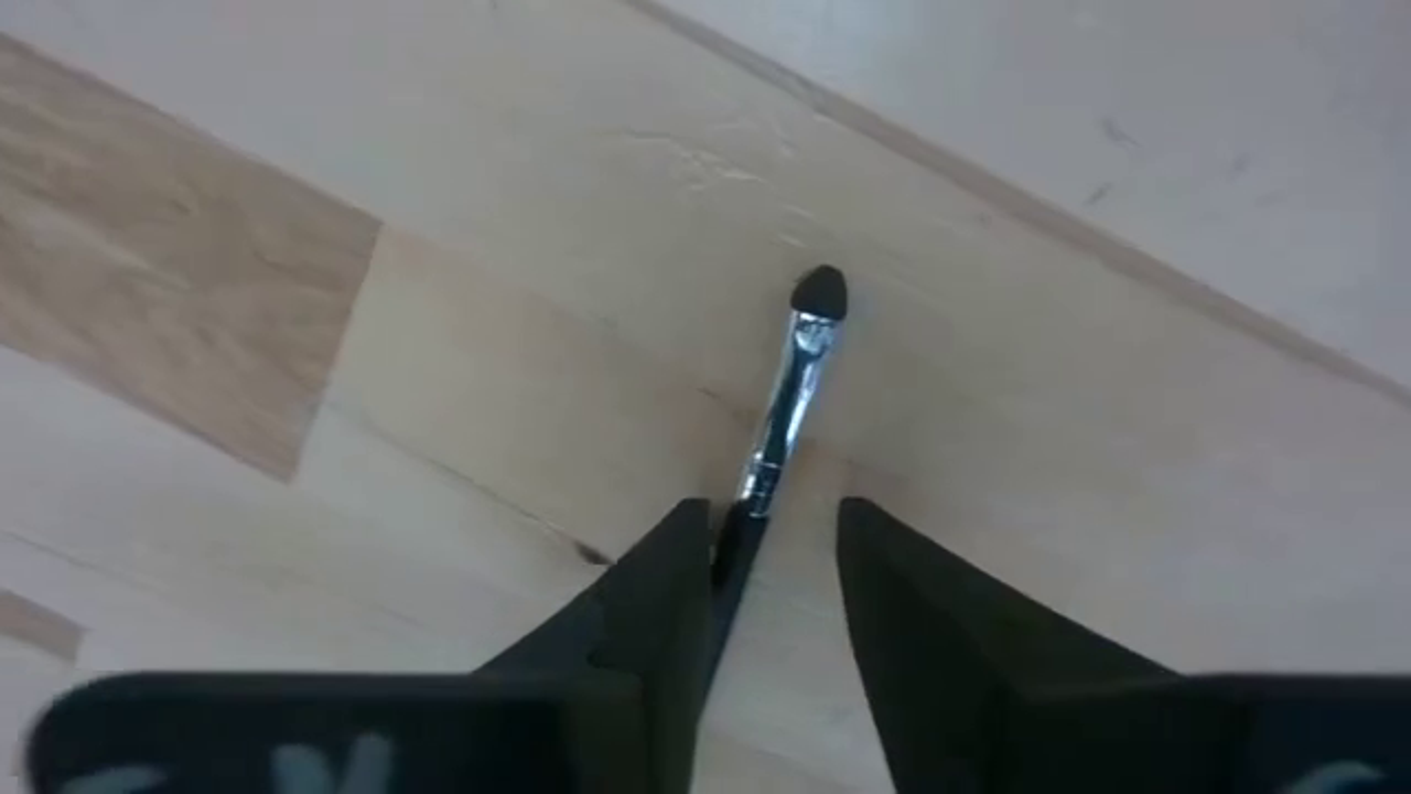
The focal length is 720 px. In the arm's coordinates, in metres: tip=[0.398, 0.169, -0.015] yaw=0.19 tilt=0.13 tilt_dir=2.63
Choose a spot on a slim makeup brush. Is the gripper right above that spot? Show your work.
Slim makeup brush: pixel (785, 409)
Where the gripper would land: (777, 521)
Gap right in the image: about 0.000 m
Gap up in the image: about 0.018 m
Image right, in the arm's axes = (cos(yaw), sin(yaw)) = (cos(0.19), sin(0.19)) = (0.982, 0.189)
Image up, in the arm's axes = (-sin(yaw), cos(yaw)) = (-0.189, 0.982)
Move = gap right * image right + gap up * image up = 0.000 * (0.982, 0.189) + 0.018 * (-0.189, 0.982) = (-0.003, 0.018) m
New position = tip + move = (0.398, 0.169) + (-0.003, 0.018) = (0.395, 0.187) m
Length of the move = sqrt((-0.003)^2 + 0.018^2) = 0.018 m
Lined up (within 0.02 m)? 0.018 < 0.02, so yes
